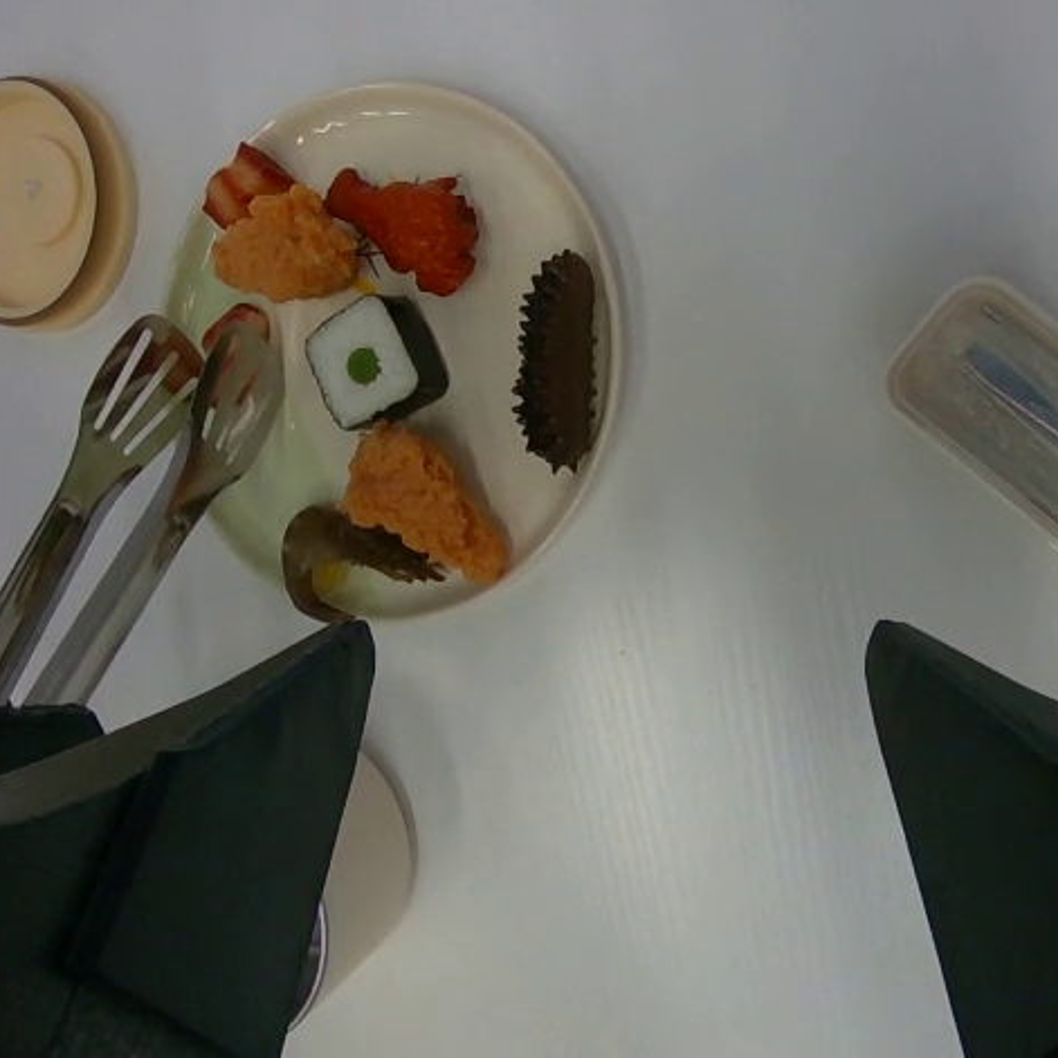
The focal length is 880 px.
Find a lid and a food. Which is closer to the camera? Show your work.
Lid: pixel (12, 180), depth ≈ 40.0 cm
Food: pixel (421, 225), depth ≈ 31.2 cm
Comparison: 31.2 < 40.0
Closer to the camera: food
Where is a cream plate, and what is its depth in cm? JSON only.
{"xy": [389, 131], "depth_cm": 34.2}
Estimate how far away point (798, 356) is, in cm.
30.6
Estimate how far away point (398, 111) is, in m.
0.34
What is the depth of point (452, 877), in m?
0.37
